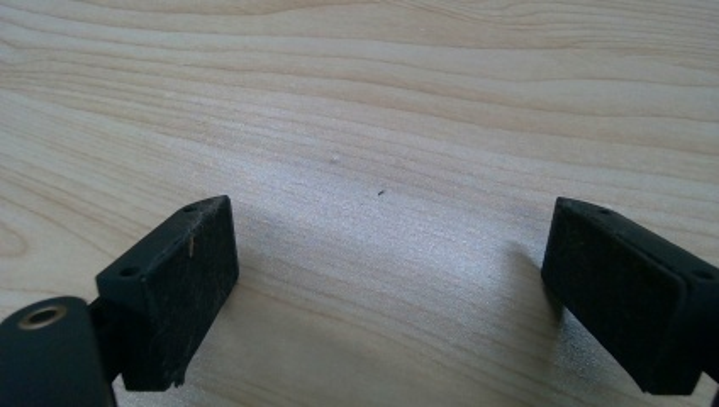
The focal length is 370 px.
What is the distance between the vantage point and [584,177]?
0.370 feet

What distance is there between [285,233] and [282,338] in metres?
0.03

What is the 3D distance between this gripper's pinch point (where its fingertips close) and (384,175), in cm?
1.5

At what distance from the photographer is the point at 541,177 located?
113mm

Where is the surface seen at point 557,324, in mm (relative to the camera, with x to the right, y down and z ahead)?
(50, 31, 93)

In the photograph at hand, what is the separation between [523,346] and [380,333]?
35mm

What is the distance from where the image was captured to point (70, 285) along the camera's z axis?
0.10m

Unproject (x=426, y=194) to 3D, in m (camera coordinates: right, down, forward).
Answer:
(0.020, -0.003, 0.110)

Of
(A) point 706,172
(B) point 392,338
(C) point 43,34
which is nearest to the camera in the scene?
(B) point 392,338

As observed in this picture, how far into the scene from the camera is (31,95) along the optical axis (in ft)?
0.42

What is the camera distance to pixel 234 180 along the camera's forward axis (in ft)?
0.37

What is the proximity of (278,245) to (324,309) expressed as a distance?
0.02 m

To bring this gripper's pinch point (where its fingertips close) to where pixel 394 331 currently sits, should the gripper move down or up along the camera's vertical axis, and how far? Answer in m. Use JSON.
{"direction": "down", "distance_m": 0.026}

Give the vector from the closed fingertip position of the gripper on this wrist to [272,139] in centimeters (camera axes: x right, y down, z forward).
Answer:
(-3.7, -2.7, 0.7)

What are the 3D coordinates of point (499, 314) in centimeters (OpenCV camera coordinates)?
(3.6, 2.9, 9.4)

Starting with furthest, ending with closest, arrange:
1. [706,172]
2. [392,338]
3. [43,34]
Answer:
[43,34] → [706,172] → [392,338]

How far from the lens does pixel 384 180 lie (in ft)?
0.37

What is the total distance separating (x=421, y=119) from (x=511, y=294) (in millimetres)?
61

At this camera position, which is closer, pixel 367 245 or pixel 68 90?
pixel 367 245

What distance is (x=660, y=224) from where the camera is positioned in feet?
0.35

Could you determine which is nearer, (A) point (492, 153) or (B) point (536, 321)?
(B) point (536, 321)

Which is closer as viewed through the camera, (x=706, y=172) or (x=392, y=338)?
(x=392, y=338)

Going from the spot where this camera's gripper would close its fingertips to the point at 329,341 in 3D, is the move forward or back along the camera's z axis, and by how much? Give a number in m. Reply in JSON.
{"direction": "back", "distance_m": 0.021}

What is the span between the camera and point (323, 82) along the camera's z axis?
13.0 centimetres

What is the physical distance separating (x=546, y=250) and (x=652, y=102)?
7.9 cm

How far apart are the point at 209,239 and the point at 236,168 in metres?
0.04

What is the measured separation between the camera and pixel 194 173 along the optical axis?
0.11 metres
